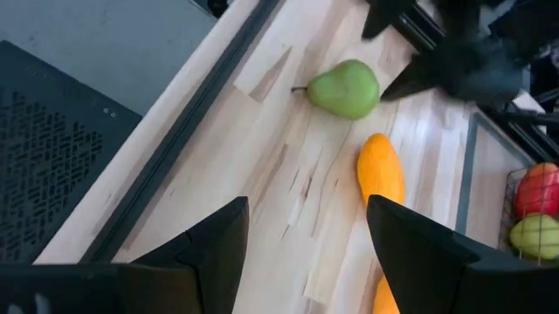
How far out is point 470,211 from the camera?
0.487 metres

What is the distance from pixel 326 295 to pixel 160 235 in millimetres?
194

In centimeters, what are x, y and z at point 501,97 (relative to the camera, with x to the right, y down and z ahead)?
(14.4, -4.1, 18.3)

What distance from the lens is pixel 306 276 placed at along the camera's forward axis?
31.5 cm

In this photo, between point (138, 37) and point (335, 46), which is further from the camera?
point (138, 37)

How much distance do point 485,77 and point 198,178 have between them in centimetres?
24.7

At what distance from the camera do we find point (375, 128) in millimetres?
424

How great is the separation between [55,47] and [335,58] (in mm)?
1057

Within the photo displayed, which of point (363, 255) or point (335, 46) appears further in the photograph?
point (335, 46)

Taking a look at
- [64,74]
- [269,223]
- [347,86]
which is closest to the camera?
[269,223]

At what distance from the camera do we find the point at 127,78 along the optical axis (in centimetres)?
105.3

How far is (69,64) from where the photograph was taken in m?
0.978

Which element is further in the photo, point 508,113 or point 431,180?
point 508,113

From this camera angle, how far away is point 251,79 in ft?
1.123

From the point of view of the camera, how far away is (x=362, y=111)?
35.4 centimetres

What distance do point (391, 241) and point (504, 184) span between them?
62.7 centimetres

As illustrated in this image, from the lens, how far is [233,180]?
0.992 feet

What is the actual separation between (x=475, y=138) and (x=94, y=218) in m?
0.629

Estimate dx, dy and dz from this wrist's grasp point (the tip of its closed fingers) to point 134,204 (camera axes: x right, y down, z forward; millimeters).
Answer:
(-135, 19, 130)

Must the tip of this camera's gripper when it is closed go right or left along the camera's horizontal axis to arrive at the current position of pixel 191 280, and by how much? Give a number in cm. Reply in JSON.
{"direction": "left", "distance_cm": 2.8}

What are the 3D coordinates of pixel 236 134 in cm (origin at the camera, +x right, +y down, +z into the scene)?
(-5.1, -2.8, 31.5)

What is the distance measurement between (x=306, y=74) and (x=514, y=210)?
0.497 m

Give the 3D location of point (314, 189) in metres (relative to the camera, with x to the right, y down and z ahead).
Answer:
(0.040, 0.036, 0.348)

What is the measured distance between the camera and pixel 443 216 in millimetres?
450

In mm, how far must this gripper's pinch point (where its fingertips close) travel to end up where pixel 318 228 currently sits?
238

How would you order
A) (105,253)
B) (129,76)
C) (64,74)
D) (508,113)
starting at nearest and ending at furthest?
(105,253)
(64,74)
(508,113)
(129,76)

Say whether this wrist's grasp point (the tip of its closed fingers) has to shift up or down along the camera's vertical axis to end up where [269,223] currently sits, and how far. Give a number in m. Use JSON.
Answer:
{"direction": "down", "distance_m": 0.051}
